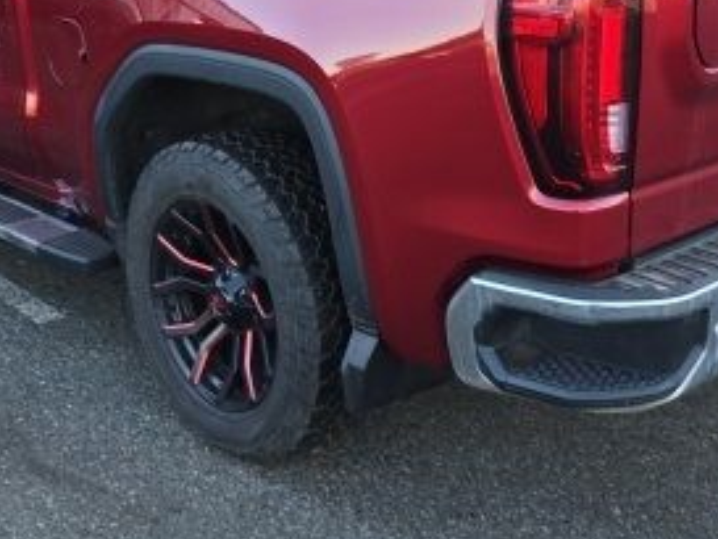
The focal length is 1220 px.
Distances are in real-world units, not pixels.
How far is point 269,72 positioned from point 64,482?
3.97 feet

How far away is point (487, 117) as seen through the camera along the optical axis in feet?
7.54

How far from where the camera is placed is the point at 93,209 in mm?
3597

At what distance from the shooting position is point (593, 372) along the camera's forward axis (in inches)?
94.9

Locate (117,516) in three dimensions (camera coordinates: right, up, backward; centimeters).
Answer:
(-59, -59, -302)

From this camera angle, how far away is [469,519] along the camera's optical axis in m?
3.01

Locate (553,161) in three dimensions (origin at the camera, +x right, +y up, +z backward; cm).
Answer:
(37, 20, -229)

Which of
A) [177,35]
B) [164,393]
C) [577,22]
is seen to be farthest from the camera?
[164,393]

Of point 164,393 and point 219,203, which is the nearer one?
point 219,203

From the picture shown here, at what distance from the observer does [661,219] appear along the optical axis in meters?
2.42

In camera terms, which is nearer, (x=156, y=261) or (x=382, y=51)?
(x=382, y=51)

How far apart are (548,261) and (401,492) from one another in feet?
3.28

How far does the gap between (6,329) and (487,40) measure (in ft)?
7.90

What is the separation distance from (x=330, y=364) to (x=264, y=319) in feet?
0.82

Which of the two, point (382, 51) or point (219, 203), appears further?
point (219, 203)

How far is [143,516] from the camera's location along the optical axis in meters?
3.02

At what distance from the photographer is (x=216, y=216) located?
3109 mm

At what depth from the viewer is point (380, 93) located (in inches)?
97.8

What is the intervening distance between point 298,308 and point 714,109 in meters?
1.03

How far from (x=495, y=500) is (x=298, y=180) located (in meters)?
0.94

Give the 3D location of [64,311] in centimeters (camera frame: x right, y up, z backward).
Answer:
(-102, -14, -425)

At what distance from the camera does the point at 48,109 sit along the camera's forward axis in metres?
3.56

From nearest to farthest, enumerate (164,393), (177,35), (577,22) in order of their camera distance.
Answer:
(577,22) → (177,35) → (164,393)
